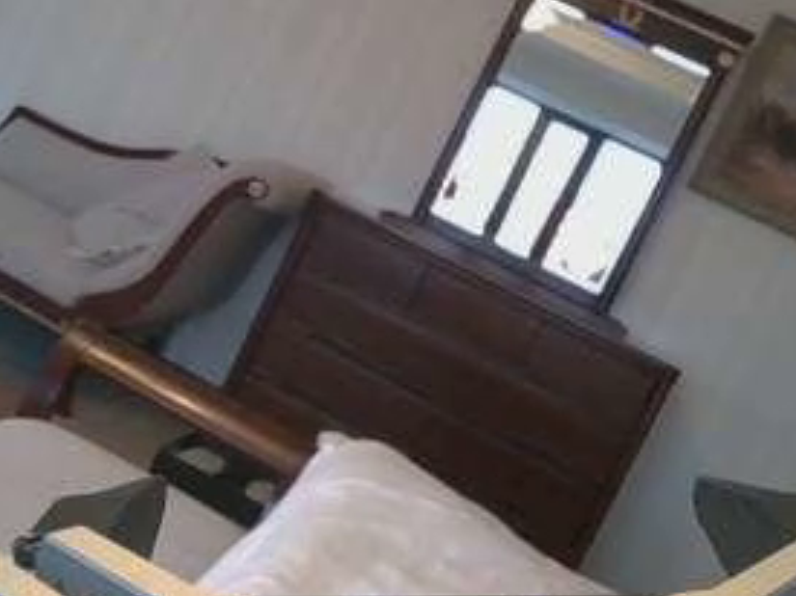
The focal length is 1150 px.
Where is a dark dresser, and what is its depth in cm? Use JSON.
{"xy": [392, 337], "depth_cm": 331.1}
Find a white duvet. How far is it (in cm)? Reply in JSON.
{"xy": [371, 528], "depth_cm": 145.9}
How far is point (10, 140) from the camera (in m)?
3.904
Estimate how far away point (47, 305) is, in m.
3.186
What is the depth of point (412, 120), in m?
3.770
